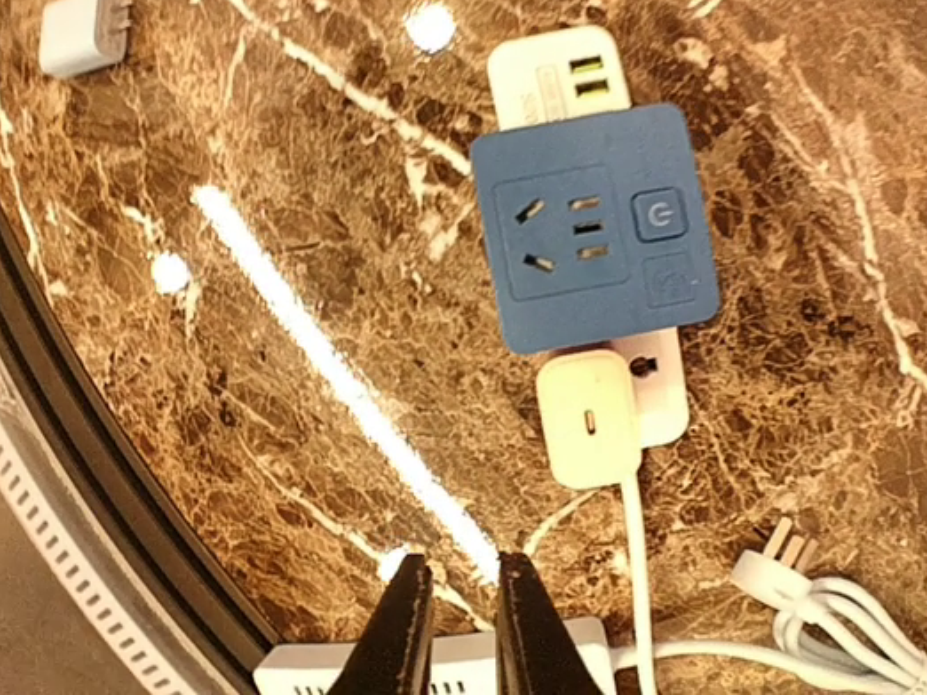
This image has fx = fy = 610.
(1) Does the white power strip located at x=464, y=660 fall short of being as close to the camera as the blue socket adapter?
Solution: no
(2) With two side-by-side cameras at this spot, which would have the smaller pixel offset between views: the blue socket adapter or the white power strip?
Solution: the blue socket adapter
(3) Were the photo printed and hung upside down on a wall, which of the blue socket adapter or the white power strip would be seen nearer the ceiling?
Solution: the white power strip
